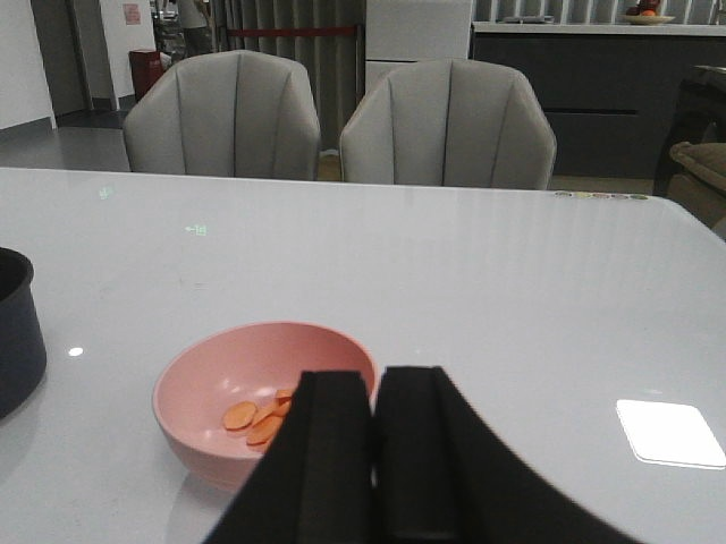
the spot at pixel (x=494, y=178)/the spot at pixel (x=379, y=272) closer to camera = spot at pixel (x=379, y=272)
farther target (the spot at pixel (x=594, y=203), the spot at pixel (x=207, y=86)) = spot at pixel (x=207, y=86)
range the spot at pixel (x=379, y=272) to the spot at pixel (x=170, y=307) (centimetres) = 22
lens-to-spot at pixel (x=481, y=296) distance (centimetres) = 55
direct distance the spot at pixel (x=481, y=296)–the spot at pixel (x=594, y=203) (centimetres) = 35
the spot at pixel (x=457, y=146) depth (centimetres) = 123
